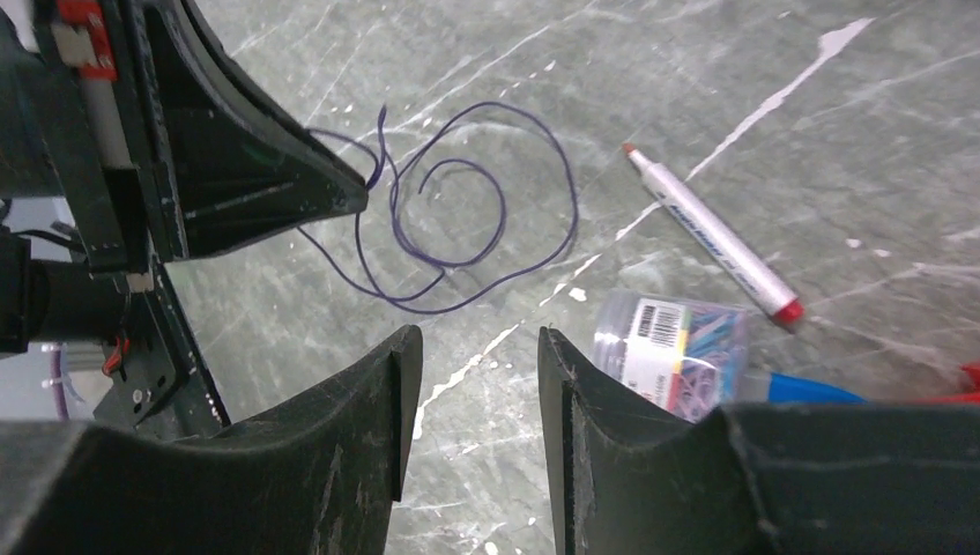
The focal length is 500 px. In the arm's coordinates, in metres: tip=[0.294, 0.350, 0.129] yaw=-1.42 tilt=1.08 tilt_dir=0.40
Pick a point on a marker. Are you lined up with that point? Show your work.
Marker: pixel (764, 286)
Spot straight below the gripper: (585, 345)
Error right in the picture ≈ 0.083 m
Error up in the picture ≈ 0.024 m
Picture right, in the arm's axes = (cos(yaw), sin(yaw)) = (cos(-1.42), sin(-1.42)) = (0.150, -0.989)
Picture up, in the arm's axes = (-sin(yaw), cos(yaw)) = (0.989, 0.150)
Move = error right × picture right + error up × picture up = 0.083 × (0.150, -0.989) + 0.024 × (0.989, 0.150) = (0.036, -0.078) m
New position = tip + move = (0.294, 0.350) + (0.036, -0.078) = (0.330, 0.272) m
Length of the move = √(0.036² + (-0.078)²) = 0.086 m
Lined up (within 0.02 m)? 0.086 ≥ 0.02, so no
